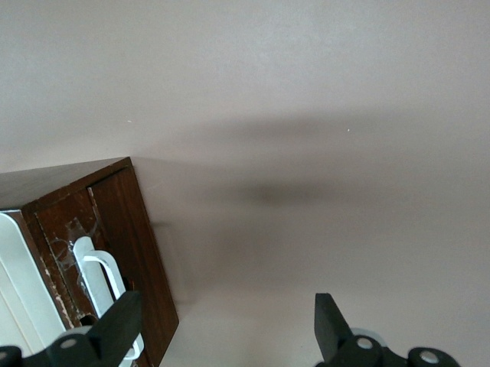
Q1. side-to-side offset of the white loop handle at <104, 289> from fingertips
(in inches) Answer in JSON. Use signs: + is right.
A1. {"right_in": -6.7}

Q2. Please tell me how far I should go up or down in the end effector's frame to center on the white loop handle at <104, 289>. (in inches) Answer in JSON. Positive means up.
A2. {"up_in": -4.5}

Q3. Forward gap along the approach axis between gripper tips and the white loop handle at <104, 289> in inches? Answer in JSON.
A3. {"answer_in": 8.0}

